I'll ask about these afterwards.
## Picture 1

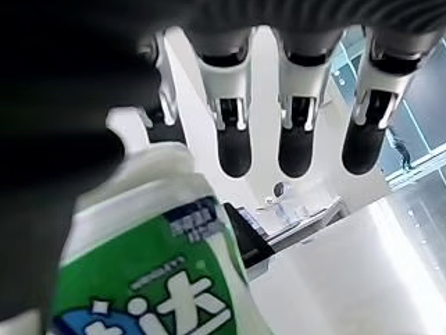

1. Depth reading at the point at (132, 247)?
The point at (132, 247) sits about 0.100 meters away.
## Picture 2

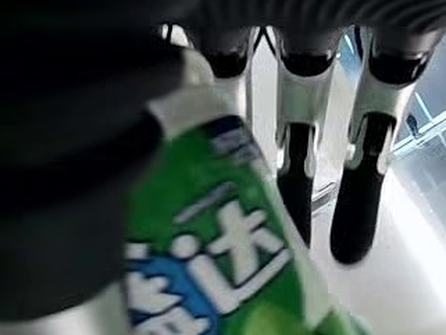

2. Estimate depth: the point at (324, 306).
0.092 meters or so.
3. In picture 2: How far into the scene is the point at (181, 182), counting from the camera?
Maybe 0.083 meters.
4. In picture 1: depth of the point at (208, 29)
About 0.091 meters from the camera.
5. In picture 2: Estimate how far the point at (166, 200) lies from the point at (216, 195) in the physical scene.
Best guess: 0.009 meters.
